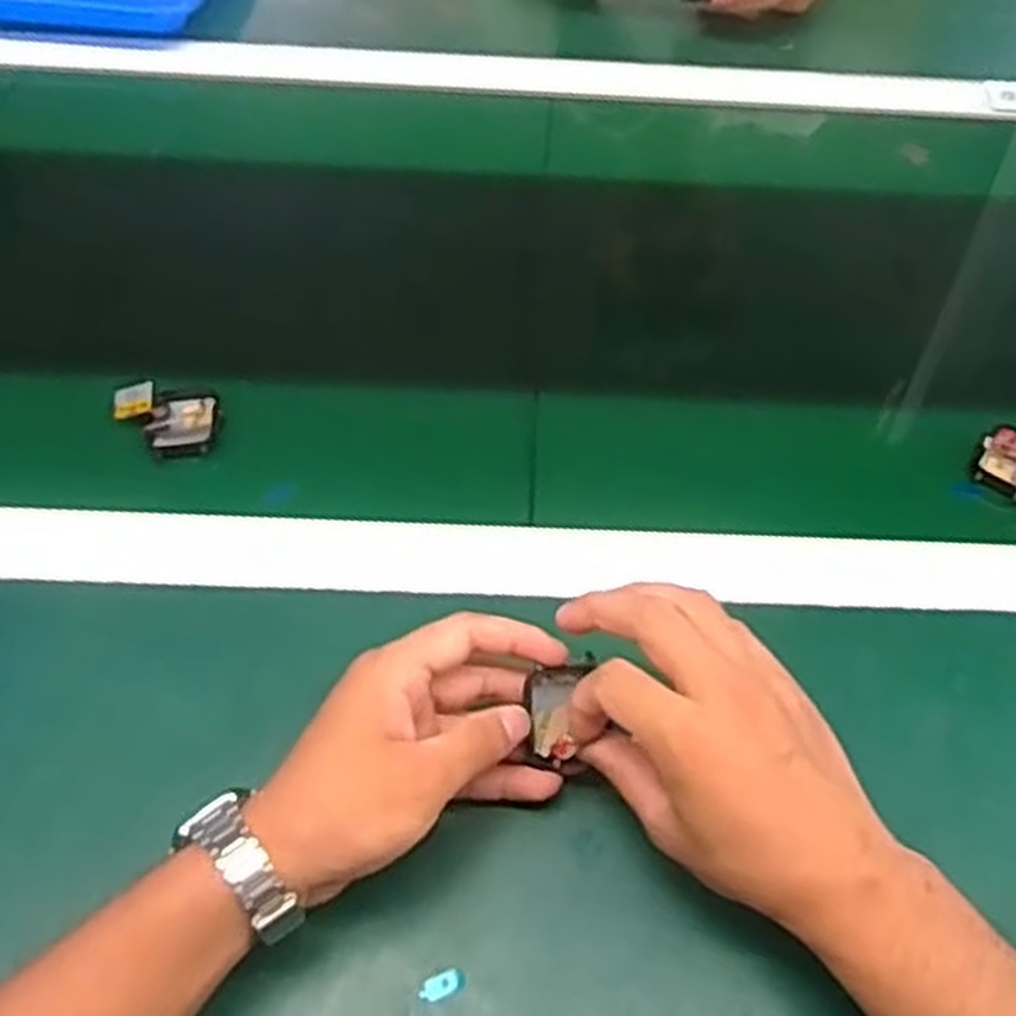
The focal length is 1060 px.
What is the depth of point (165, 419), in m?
0.57
